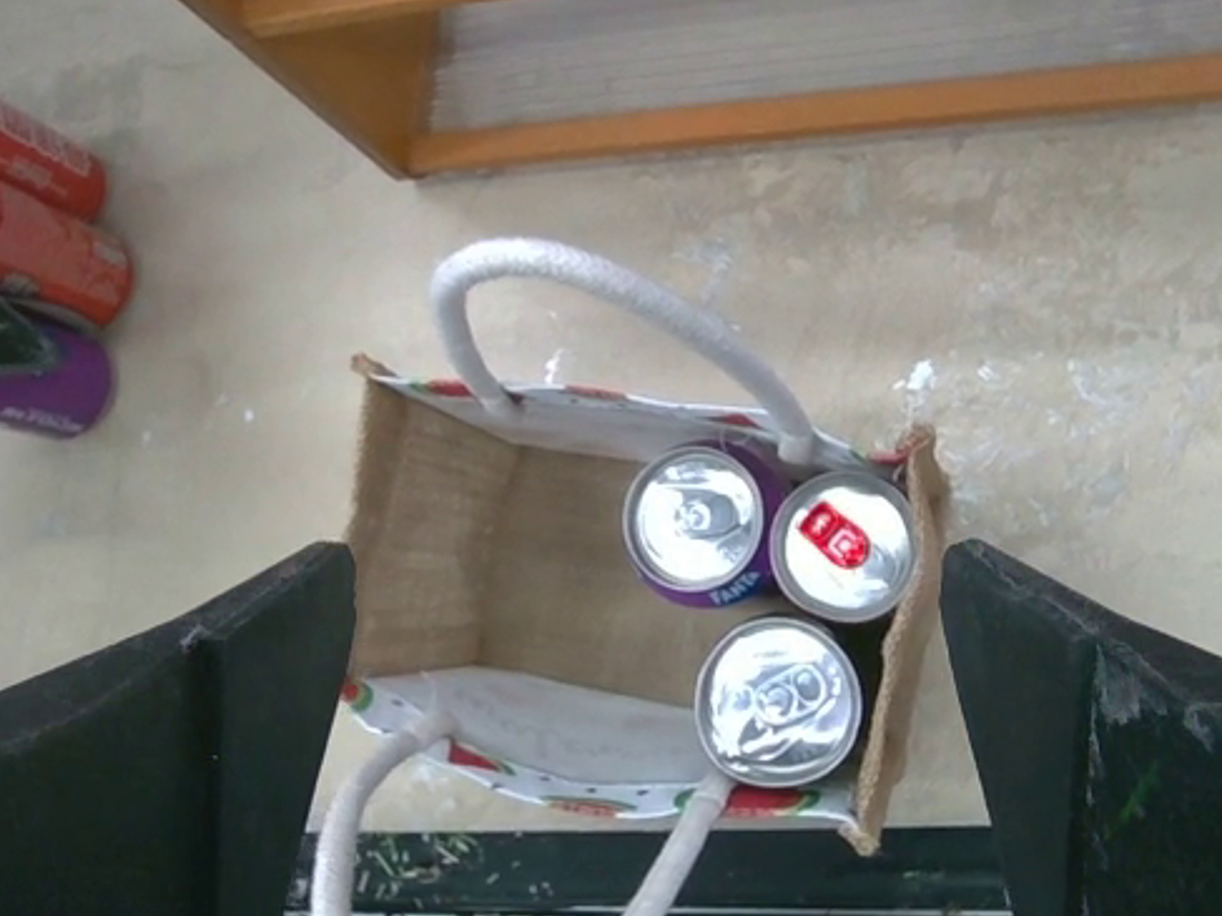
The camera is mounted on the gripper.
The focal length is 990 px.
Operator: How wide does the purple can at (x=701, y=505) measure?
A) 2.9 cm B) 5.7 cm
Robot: B
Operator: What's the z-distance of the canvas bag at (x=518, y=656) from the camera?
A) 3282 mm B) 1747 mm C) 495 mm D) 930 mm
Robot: C
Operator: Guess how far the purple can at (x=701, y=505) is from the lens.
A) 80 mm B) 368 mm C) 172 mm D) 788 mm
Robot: B
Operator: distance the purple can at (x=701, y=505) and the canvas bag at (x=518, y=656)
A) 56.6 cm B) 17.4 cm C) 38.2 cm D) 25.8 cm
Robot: B
